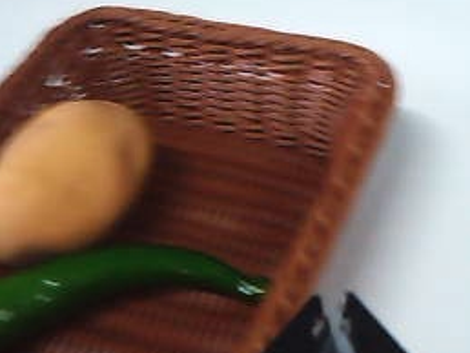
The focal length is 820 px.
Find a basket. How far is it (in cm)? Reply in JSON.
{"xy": [268, 121], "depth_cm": 44.0}
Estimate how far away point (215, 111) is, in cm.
45.0
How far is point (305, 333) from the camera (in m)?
0.113
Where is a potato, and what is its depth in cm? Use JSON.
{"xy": [66, 175], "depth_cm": 35.1}
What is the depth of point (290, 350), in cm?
10.8
